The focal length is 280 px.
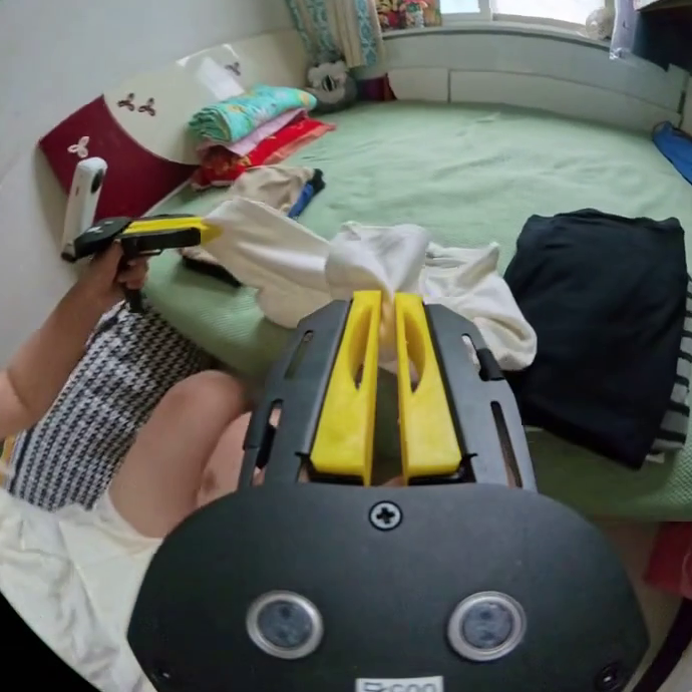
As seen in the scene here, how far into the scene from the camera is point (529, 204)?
0.49 m

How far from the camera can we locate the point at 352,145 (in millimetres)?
921

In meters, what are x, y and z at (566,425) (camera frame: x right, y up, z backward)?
(0.221, -0.092, -0.228)

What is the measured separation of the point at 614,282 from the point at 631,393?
147 millimetres

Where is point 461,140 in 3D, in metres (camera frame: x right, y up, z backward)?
(0.393, 0.727, -0.765)

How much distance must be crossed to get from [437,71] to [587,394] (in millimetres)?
1778

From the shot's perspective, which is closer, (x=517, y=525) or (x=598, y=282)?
(x=517, y=525)

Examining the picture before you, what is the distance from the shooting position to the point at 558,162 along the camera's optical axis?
0.57 m

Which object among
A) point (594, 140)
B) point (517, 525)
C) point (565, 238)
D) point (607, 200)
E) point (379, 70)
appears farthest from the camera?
point (379, 70)

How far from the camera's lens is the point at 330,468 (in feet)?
0.22

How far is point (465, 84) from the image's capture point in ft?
3.29

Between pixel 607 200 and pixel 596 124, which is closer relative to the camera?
pixel 607 200

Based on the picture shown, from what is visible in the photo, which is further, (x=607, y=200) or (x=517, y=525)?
(x=607, y=200)

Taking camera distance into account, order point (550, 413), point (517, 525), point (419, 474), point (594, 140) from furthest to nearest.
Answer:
1. point (594, 140)
2. point (550, 413)
3. point (419, 474)
4. point (517, 525)

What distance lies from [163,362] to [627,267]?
116.0 centimetres

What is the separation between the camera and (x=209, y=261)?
0.61 metres

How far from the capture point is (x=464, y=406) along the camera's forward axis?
7.1cm

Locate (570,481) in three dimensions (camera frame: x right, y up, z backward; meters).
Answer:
(0.263, -0.182, -0.255)

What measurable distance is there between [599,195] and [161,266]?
1.27 metres

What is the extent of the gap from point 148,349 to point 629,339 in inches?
44.30

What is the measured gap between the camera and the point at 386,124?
1011 mm

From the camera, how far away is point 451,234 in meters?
0.49

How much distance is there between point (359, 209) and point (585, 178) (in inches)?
26.15
